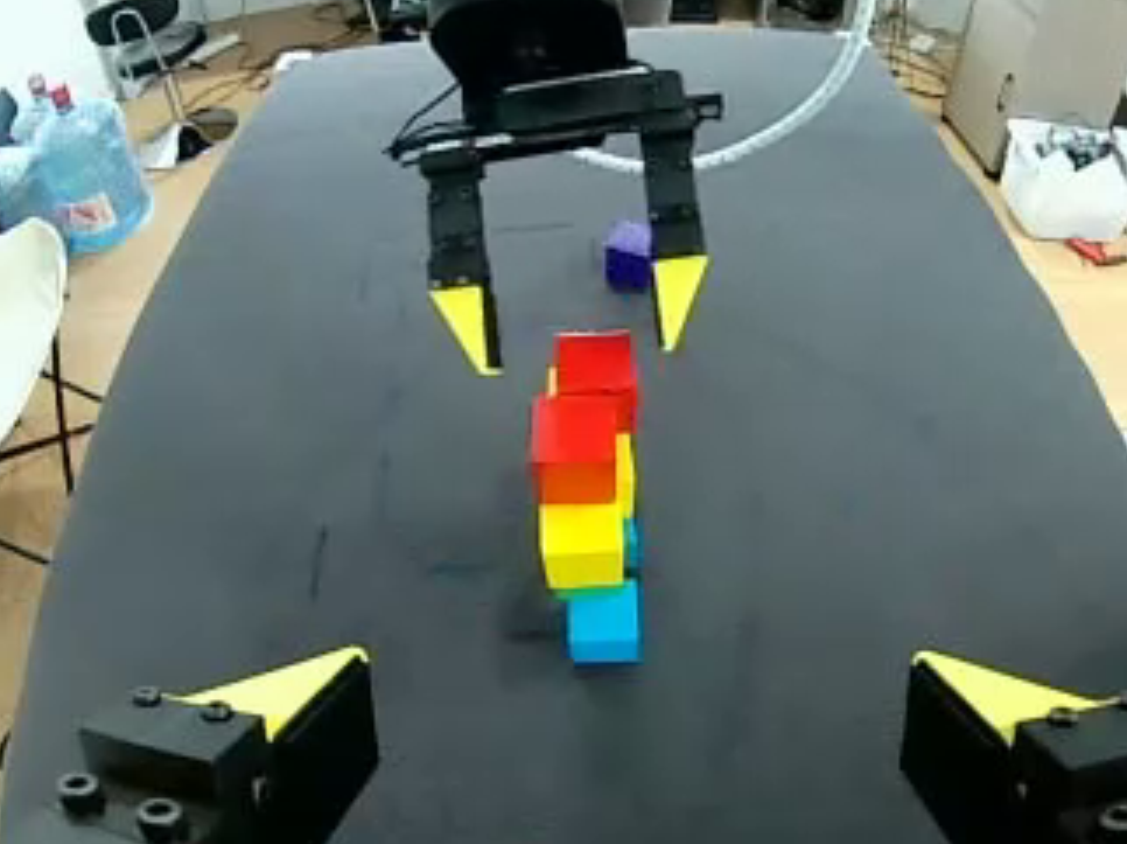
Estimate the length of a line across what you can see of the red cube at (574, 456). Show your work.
Physical size ≈ 3.9 cm
Edges: (574, 397), (574, 502)
Apparent size = 502 − 397 = 105 px
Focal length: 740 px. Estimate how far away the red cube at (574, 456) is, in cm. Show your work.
Distance from the camera = focal length × physical size ÷ apparent size = 740 × 3.9 ÷ 105 = 27.5 cm
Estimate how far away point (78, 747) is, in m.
0.269
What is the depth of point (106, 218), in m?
1.646
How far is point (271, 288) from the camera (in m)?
0.486
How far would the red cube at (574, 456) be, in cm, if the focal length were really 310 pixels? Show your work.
Distance from the camera = focal length × physical size ÷ apparent size = 310 × 3.9 ÷ 105 = 11.5 cm
